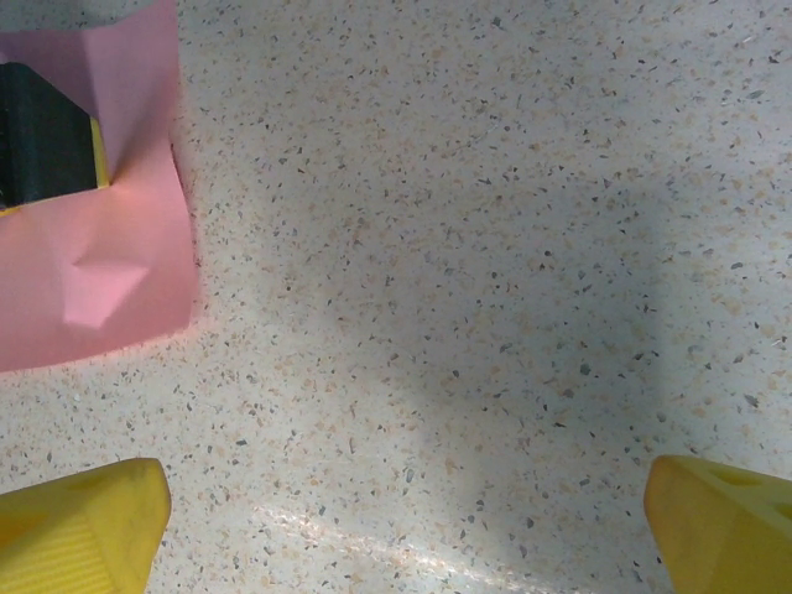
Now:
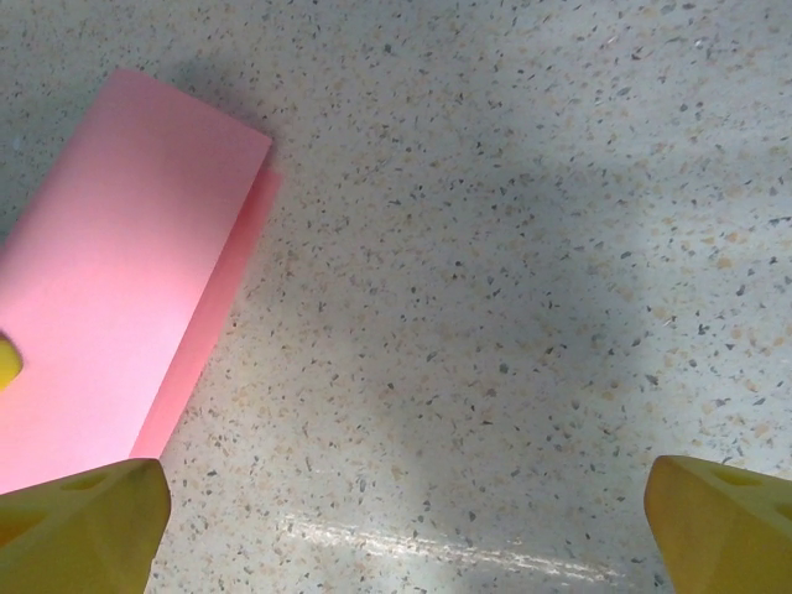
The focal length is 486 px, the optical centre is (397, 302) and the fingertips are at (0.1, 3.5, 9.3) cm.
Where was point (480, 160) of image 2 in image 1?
[585, 148]
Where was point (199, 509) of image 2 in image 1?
[222, 479]
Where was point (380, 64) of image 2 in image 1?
[486, 37]
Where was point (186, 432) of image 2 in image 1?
[218, 395]
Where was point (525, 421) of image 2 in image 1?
[602, 428]
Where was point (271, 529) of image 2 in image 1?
[300, 509]
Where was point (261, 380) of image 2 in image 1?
[310, 350]
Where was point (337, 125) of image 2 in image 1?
[430, 94]
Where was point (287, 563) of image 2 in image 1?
[313, 549]
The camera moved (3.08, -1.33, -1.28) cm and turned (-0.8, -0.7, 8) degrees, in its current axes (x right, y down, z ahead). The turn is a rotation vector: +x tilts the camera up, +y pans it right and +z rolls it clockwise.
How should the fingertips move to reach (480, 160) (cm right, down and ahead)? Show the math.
In image 1: (585, 148)
Lens distortion: small
Corrected for the turn = (585, 148) rotated by (0.8, 0.7, -8) degrees = (569, 114)
Parallax in x = 569 - 480 = 89 px
Pixels from centre = 569 - 397 = 172 px
Depth = (focal length × move right - pixels from centre × move ahead) / parallax = (486 × 3.08 - 172 × (-1.28)) / 89 = (1496.88 - (-220.16)) / 89 = 1717.04 / 89 = 19.3 cm
Right of the camera = (x - centre x) × depth / focal length = (480 - 397) × 19.3 / 486 = 3.3 cm
Down from the camera = (y - centre y) × depth / focal length = (160 - 302) × 19.3 / 486 = -5.6 cm
From the fingertips = (right, down, depth) - fingertips = (3.3, -5.6, 19.3) - (0.1, 3.5, 9.3) = (3.2, -9.1, 10.0) cm
Between the fingers? no
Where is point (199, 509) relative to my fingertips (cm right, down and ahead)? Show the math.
In image 1: (222, 479)
Lens distortion: small
Corrected for the turn = (222, 479) rotated by (0.8, 0.7, -8) degrees = (255, 493)
Parallax in x = 255 - 199 = 56 px
Pixels from centre = 255 - 397 = -142 px
Depth = (focal length × move right - pixels from centre × move ahead) / parallax = (486 × 3.08 - (-142) × (-1.28)) / 56 = (1496.88 - 181.76) / 56 = 1315.12 / 56 = 23.5 cm
Right of the camera ≈ -9.7 cm
Down from the camera ≈ 10.2 cm
From the fingertips = (right, down, depth) - fingertips = (-9.7, 10.2, 23.5) - (0.1, 3.5, 9.3) = (-9.8, 6.7, 14.2) cm
Between the fingers? no
